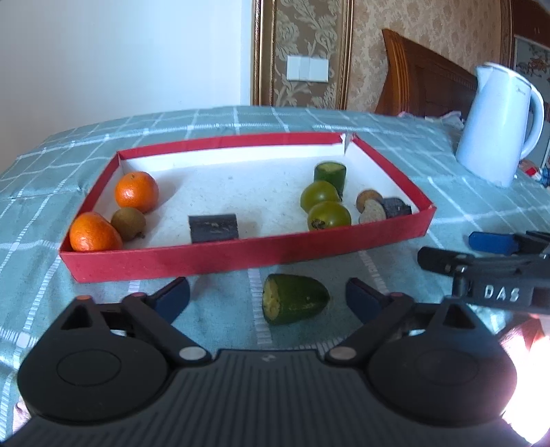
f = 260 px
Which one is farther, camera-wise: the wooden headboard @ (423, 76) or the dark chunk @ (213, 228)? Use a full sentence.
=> Measured from the camera, the farther of the wooden headboard @ (423, 76) and the dark chunk @ (213, 228) is the wooden headboard.
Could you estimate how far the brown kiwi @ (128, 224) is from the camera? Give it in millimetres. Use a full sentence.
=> The z-distance from the camera to the brown kiwi @ (128, 224) is 183 mm.
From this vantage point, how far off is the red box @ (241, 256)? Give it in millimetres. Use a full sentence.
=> In this image, the depth of the red box @ (241, 256) is roughly 166 mm.
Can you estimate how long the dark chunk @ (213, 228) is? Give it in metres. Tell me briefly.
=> The length of the dark chunk @ (213, 228) is about 0.031 m.
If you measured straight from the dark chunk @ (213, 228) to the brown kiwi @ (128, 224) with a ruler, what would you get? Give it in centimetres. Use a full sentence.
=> Taking depth into account, the dark chunk @ (213, 228) and the brown kiwi @ (128, 224) are 7.8 cm apart.
